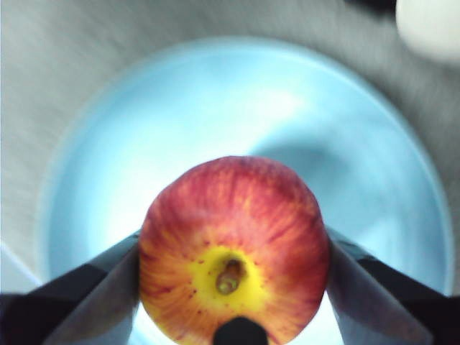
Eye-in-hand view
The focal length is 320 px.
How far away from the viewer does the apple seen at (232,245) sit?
about 9.4cm
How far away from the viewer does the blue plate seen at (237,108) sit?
about 18.2cm
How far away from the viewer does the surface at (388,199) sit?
about 16.2cm
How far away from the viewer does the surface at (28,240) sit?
about 21.3cm
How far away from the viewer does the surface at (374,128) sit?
about 15.8cm
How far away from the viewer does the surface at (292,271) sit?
about 9.5cm
